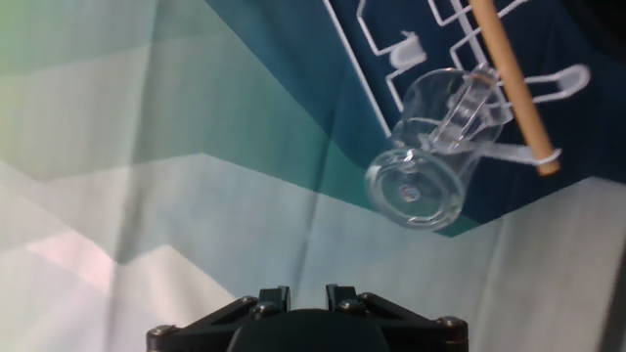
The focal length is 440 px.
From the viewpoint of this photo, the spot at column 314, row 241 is 50.8 centimeters away.
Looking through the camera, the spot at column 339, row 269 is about 51.4 centimeters away.
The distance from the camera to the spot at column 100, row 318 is 50.1 centimeters.
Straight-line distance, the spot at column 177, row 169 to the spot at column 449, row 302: 35.1 centimeters.
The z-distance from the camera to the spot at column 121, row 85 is 47.6 centimeters.
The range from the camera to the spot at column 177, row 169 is 49.0 centimeters.
